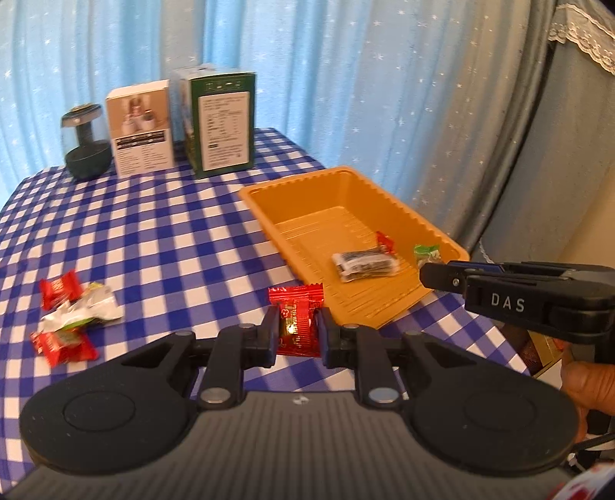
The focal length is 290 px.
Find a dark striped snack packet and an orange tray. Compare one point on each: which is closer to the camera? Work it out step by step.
Dark striped snack packet: at (365, 263), depth ≈ 36.4 cm
Orange tray: at (269, 200), depth ≈ 42.2 cm
Compare the depths: 36.4 < 42.2
Closer to the camera: dark striped snack packet
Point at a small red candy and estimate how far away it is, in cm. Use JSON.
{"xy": [385, 242], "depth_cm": 37.2}
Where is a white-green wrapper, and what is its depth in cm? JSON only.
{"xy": [83, 312], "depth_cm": 25.8}
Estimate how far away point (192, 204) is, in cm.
46.1
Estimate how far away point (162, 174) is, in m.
0.540
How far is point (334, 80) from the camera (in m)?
0.760
